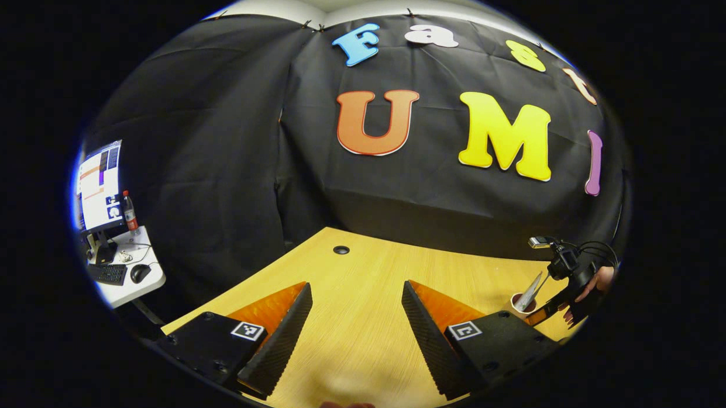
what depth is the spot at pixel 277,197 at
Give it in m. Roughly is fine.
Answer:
Roughly 0.74 meters.
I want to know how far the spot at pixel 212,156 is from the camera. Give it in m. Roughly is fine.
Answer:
I'd say 0.49 meters.
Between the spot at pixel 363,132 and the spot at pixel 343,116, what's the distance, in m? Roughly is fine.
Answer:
roughly 0.11 meters
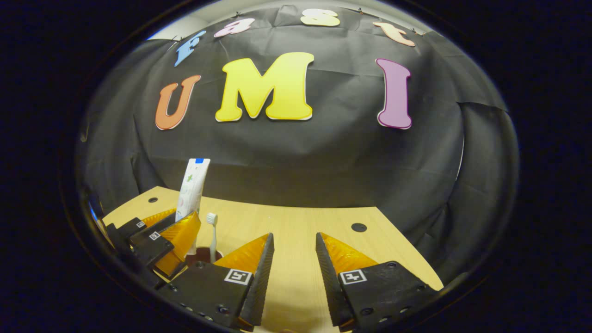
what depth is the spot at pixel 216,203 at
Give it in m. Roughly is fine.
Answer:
Roughly 0.51 meters.
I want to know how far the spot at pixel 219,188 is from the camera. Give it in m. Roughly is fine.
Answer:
I'd say 0.53 meters.
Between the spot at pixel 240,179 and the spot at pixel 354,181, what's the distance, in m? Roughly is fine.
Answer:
roughly 0.41 meters
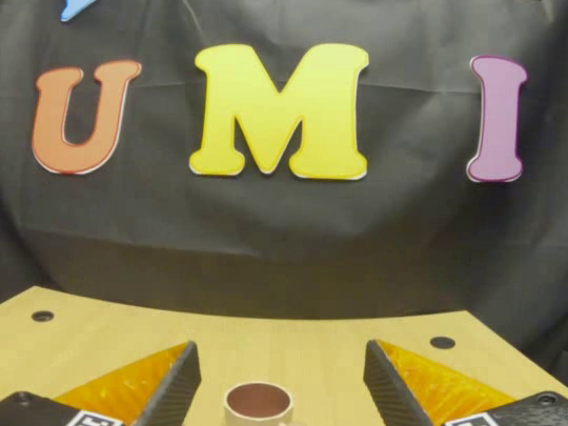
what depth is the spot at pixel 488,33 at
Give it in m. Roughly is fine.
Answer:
Roughly 0.57 meters.
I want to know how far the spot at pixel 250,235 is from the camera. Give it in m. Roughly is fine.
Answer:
I'd say 0.67 meters.
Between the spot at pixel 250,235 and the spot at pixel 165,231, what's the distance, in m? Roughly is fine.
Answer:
roughly 0.18 meters
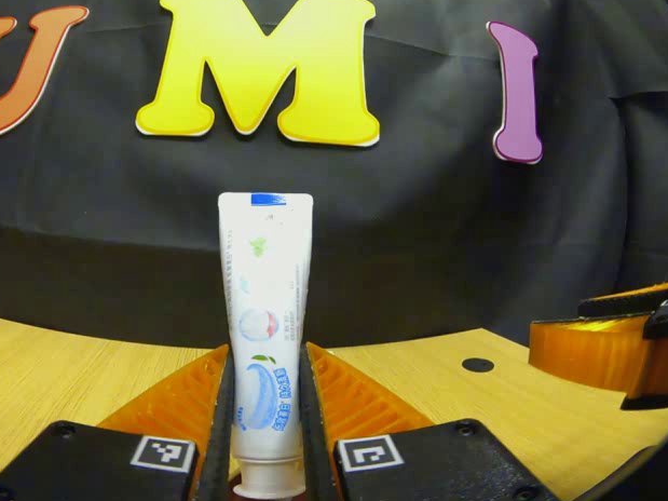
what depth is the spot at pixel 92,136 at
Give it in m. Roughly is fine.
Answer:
Roughly 0.36 meters.
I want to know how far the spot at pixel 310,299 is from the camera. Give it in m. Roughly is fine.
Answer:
I'd say 0.49 meters.
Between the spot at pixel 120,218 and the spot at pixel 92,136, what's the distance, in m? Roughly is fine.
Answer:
roughly 0.14 meters
